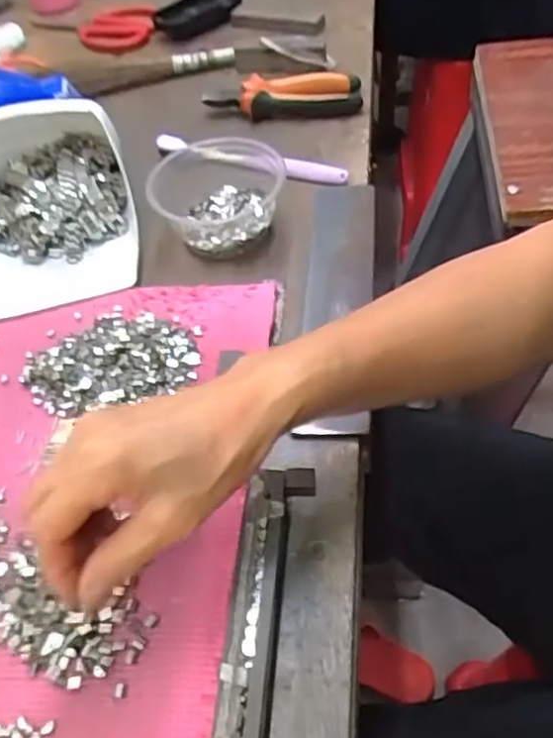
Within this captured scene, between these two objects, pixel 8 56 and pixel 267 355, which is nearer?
pixel 267 355

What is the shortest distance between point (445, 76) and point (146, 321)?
3.262ft

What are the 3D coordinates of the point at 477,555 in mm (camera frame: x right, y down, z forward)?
(170, 157, 563)

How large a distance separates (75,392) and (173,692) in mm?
201

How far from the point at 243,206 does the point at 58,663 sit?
1.201 ft

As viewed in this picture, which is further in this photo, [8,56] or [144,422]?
[8,56]

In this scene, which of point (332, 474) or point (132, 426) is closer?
point (132, 426)

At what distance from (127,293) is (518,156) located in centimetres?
38.7

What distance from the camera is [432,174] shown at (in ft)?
4.57

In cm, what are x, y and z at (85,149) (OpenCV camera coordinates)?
(-16.5, -18.9, 57.3)

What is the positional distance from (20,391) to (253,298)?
0.576 ft

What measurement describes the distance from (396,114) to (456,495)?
1460 mm

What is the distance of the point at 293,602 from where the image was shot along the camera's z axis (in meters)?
0.35

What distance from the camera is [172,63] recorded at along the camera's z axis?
72.0cm

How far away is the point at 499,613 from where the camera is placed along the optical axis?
1.822 feet

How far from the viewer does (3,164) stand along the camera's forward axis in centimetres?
57.5

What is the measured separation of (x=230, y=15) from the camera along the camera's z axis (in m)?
0.80

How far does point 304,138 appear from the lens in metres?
0.63

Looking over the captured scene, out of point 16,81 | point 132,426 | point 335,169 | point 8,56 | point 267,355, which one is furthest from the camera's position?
point 8,56

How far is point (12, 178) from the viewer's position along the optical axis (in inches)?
22.18

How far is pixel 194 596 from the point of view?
0.35m

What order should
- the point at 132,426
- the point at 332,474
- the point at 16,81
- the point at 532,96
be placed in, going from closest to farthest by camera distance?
the point at 132,426, the point at 332,474, the point at 16,81, the point at 532,96

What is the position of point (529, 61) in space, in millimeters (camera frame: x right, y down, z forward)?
(276, -334, 732)
